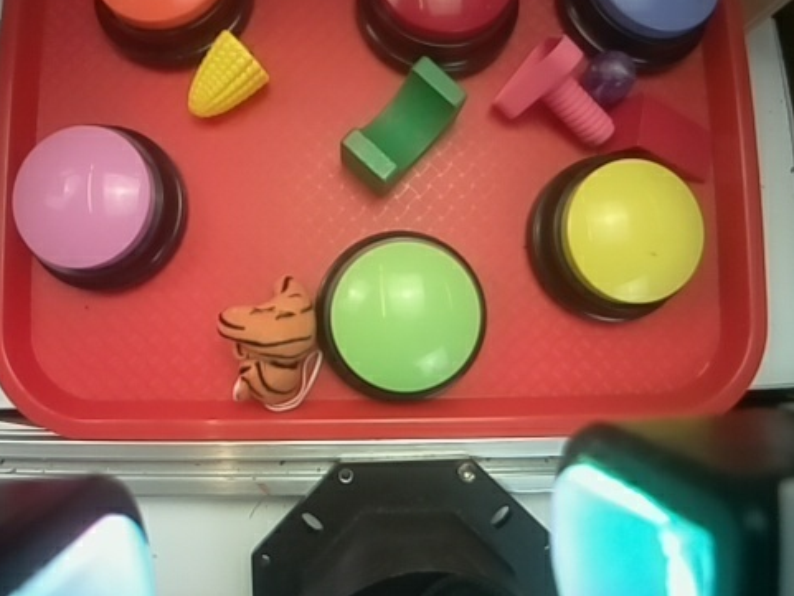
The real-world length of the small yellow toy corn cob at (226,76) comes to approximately 4.2 cm.
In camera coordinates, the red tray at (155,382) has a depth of 27.8 cm.
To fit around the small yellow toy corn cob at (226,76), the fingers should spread 2.7 cm.
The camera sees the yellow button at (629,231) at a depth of 25.6 cm.
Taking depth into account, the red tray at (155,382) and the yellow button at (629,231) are 24.6 cm apart.
